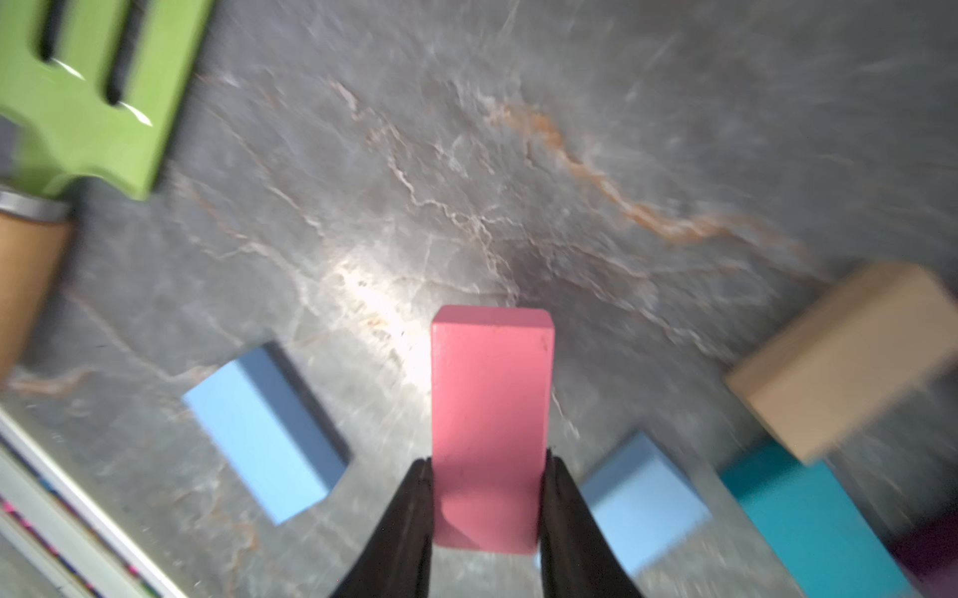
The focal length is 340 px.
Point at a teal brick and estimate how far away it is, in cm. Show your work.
Location: (809, 522)
Edge pixels: (778, 557), (852, 502)
Apparent size = √((852 − 778)² + (557 − 502)²) = 92 px
Real size ≈ 2.9 cm
Distance = focal length × real size / apparent size = 340 × 2.9 / 92 = 10.7 cm
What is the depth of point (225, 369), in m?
0.123
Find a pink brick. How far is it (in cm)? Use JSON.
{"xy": [493, 414], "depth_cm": 7.9}
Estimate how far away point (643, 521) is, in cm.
11.9
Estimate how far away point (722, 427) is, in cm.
12.5
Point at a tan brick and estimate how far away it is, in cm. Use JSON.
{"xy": [849, 362], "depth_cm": 10.4}
